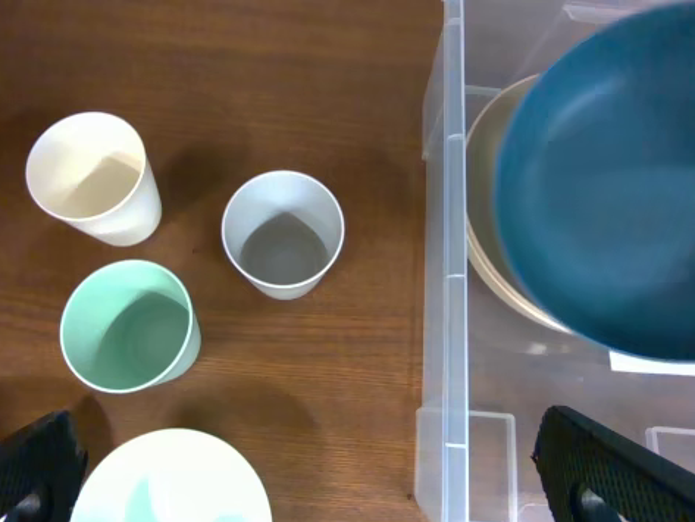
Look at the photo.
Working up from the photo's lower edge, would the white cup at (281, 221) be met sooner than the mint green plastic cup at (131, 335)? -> no
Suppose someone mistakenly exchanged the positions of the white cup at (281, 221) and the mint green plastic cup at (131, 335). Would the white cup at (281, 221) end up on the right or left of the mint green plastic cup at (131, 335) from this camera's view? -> left
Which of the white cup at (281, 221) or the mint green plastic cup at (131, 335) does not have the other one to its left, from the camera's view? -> the mint green plastic cup
